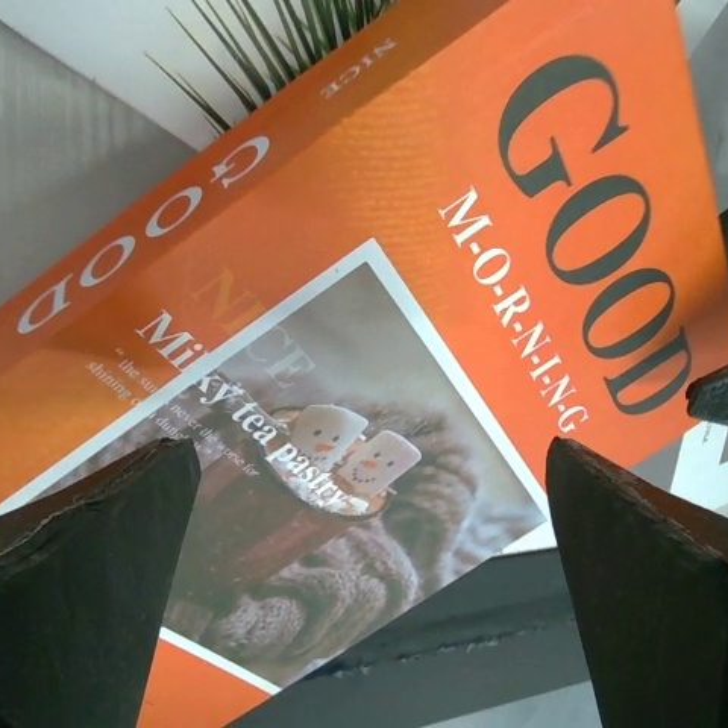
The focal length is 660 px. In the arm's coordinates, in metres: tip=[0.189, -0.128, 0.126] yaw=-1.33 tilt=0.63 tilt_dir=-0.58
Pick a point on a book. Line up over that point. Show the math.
Book: at (410, 288)
Going straight down, the gripper lands at: (308, 391)
Offset right in the picture ≈ 0.025 m
Offset up in the picture ≈ 0.028 m
Picture right, in the arm's axes = (cos(yaw), sin(yaw)) = (cos(-1.33), sin(-1.33)) = (0.238, -0.971)
Picture up, in the arm's axes = (-sin(yaw), cos(yaw)) = (0.971, 0.238)
Move = offset right · picture right + offset up · picture up = 0.025 · (0.238, -0.971) + 0.028 · (0.971, 0.238) = (0.033, -0.018) m
New position = tip + move = (0.189, -0.128) + (0.033, -0.018) = (0.222, -0.146) m
Length of the move = √(0.033² + (-0.018)²) = 0.038 m
Lined up before the move (within 0.02 m)? 0.038 ≥ 0.02, so no
